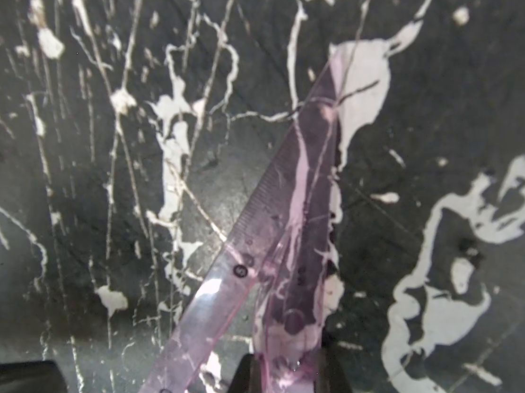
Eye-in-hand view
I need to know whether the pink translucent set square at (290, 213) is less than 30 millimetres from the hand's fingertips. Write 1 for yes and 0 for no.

0

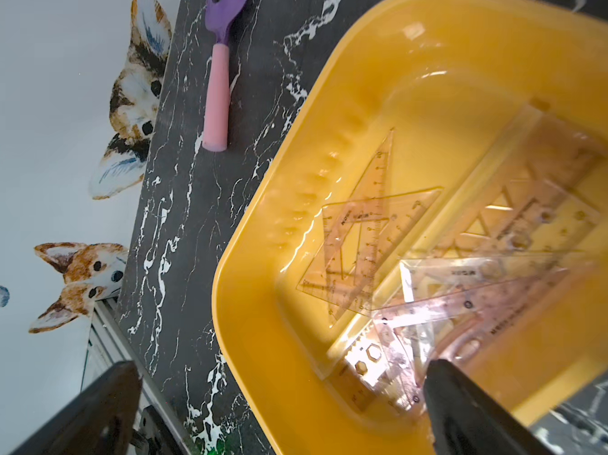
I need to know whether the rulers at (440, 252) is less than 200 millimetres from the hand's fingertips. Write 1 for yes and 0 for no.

1

